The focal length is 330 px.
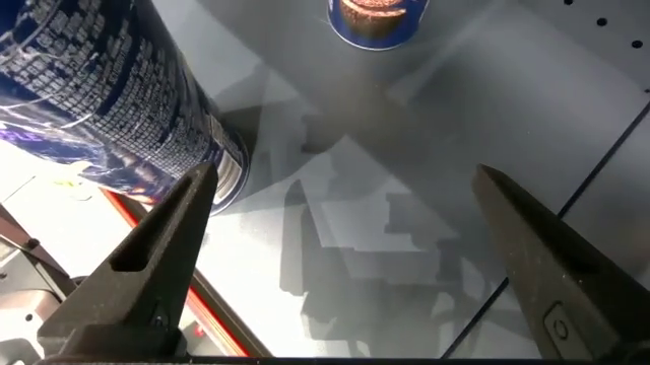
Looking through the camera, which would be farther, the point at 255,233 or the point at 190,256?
the point at 255,233

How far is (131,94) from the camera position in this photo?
0.10 meters

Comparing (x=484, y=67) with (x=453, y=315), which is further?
(x=484, y=67)

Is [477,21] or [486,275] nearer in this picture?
[486,275]

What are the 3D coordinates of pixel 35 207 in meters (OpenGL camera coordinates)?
(-0.191, -0.016, -0.217)

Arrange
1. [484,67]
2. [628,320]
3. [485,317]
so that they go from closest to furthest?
[628,320]
[485,317]
[484,67]

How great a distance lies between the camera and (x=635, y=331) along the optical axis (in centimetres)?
6.2

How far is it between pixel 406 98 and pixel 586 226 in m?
0.14

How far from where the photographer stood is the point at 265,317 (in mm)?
195

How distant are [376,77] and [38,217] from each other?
0.804ft

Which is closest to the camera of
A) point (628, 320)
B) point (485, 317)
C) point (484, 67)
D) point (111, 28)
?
point (628, 320)

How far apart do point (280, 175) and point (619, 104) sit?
0.24 metres

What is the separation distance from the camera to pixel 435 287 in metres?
0.20

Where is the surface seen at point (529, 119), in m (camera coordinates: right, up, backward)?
(0.140, 0.044, -0.226)

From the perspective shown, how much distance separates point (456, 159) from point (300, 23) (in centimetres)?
15.1

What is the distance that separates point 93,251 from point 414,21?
25.6 centimetres

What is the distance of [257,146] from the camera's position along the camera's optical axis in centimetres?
22.3

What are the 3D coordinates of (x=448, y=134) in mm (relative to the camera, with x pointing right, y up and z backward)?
(83, 33, -223)

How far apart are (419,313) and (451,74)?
163 mm

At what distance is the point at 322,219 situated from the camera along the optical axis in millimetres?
207

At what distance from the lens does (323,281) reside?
0.20 m

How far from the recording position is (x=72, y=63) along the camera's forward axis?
0.08 meters

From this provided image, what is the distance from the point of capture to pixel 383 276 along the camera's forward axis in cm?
19.7
